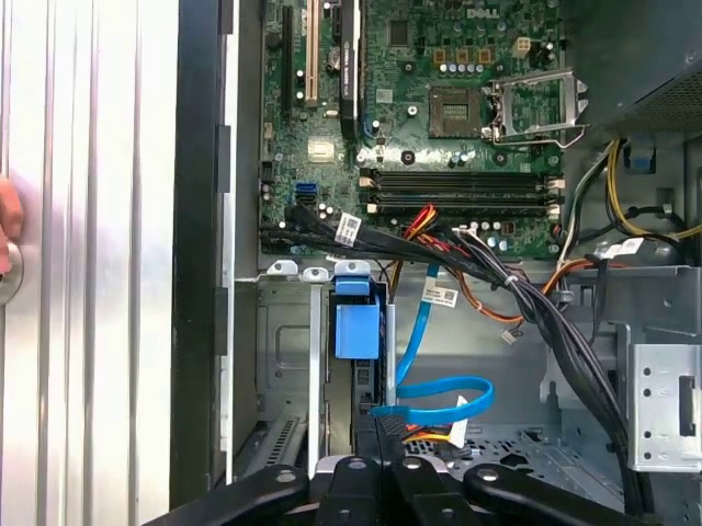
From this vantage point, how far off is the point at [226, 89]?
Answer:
Somewhere near 8.1 inches.
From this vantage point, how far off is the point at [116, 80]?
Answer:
Somewhere near 14.9 inches.
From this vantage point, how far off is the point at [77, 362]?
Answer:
Somewhere near 14.8 inches.
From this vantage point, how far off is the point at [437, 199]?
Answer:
Somewhere near 13.5 inches.
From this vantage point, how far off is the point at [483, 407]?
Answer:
Somewhere near 8.4 inches.
